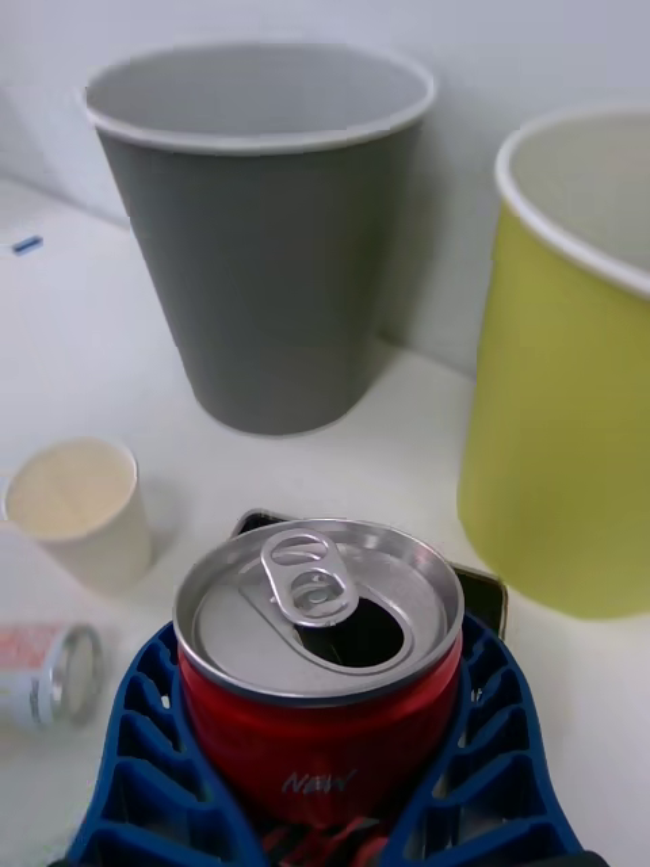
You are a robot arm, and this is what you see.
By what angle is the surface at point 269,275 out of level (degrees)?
79°

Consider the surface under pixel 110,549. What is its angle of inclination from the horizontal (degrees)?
80°

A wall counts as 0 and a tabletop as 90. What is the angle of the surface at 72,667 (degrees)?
7°

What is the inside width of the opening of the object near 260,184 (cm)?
19 centimetres

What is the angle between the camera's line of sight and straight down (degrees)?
43°

